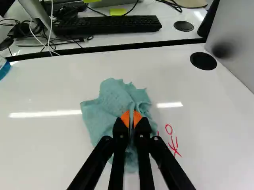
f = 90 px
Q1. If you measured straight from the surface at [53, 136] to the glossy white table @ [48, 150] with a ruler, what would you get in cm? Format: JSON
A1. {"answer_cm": 3.1}

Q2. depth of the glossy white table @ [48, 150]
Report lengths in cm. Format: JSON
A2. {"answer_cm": 21.0}

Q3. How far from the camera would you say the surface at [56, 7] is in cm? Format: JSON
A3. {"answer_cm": 51.3}

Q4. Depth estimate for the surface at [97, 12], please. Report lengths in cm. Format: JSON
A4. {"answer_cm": 49.3}

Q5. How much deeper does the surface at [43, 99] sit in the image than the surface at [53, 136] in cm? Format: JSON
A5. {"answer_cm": 4.9}

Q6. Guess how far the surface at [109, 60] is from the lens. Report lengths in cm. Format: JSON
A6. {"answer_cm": 34.4}

